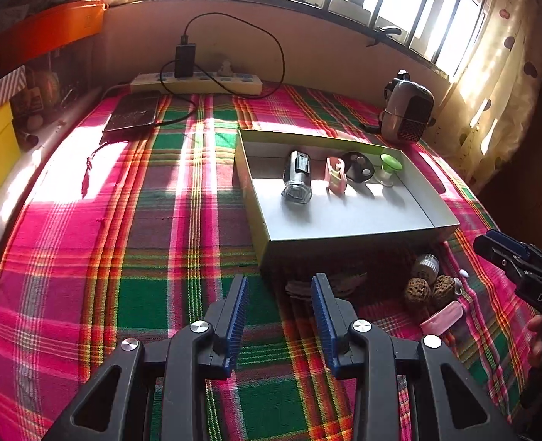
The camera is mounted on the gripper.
**Pick the farther one: the dark phone seen at (134, 114) or the silver jar seen at (425, 265).**
dark phone

**Pick the farther one: the shallow grey box seen at (356, 237) or the small torch seen at (297, 179).**
small torch

**Pick the farther one: the small heater seen at (408, 113) or the pink toy seen at (335, 175).**
small heater

**Pick the farther one: the power strip seen at (198, 82) or pixel (93, 237).**
power strip seen at (198, 82)

**Pick the farther one: pixel (143, 241) or pixel (228, 57).**
pixel (228, 57)

**Pick the farther one: pixel (130, 287) or pixel (469, 268).**
pixel (469, 268)

**Out of pixel (195, 31) and pixel (91, 187), which one is the farther away?**
pixel (195, 31)

